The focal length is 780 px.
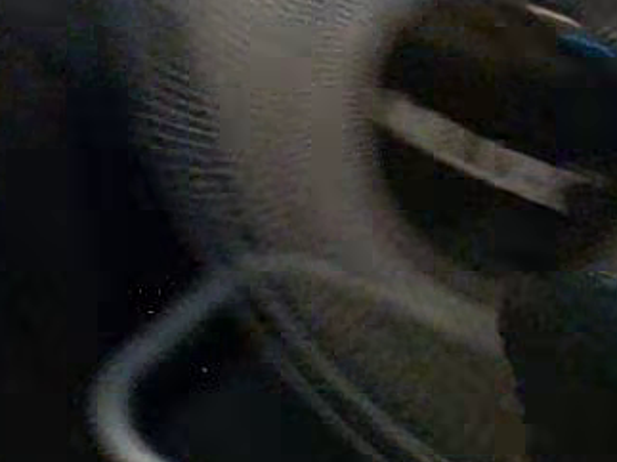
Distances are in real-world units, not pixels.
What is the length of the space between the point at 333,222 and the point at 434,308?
1.84 inches

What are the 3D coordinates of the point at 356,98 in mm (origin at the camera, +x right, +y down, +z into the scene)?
(15, -43, 258)

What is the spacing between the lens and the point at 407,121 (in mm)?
246

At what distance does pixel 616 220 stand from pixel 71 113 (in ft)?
1.11

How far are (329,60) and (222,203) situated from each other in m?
0.10

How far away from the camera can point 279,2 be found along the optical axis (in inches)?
10.52

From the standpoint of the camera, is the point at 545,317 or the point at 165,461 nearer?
the point at 545,317

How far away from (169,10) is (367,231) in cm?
11.7

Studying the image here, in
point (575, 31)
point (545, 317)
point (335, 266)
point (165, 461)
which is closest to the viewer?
point (545, 317)

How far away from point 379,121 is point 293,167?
1.91 inches

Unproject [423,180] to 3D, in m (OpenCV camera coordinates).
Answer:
(0.035, -0.016, 0.250)

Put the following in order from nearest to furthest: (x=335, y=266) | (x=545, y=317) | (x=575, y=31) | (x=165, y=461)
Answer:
(x=545, y=317) < (x=575, y=31) < (x=335, y=266) < (x=165, y=461)

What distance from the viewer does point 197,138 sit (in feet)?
1.07

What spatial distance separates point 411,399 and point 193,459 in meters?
0.19

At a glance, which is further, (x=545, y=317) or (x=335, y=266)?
(x=335, y=266)

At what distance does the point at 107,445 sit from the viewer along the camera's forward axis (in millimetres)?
449

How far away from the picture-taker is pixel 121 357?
1.637 feet

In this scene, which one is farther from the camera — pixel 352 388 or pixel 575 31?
pixel 352 388

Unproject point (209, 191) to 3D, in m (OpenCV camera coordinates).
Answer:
(-0.044, -0.017, 0.337)

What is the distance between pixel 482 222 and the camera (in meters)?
0.24

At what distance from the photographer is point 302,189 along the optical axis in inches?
11.50

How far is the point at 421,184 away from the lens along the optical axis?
0.826ft

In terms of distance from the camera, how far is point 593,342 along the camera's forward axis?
0.293ft
